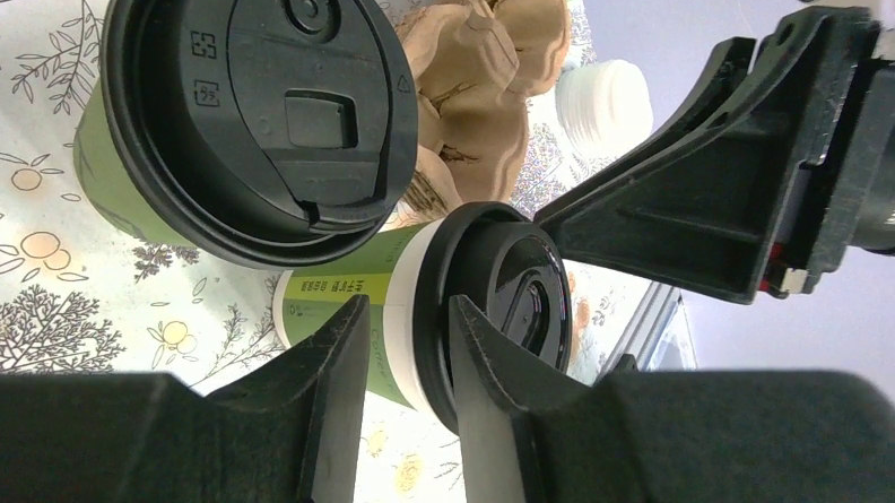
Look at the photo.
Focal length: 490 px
**Question:** If the lid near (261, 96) and the cup swapped places, which one would move leftward in the picture, the lid or the cup?
**Answer:** the cup

**Question:** A robot ignoring depth compares the image sizes of the lid and the cup. Would it underestimate or overestimate the true size of the lid relative to the cup?
**Answer:** overestimate

**Question:** Which way does the cup slide in the picture if it's pulled toward the lid, right or left?
**Answer:** left

**Question:** In a depth image where larger numbers mean farther from the camera, which would have the smaller value, the cup or the lid?
**Answer:** the lid

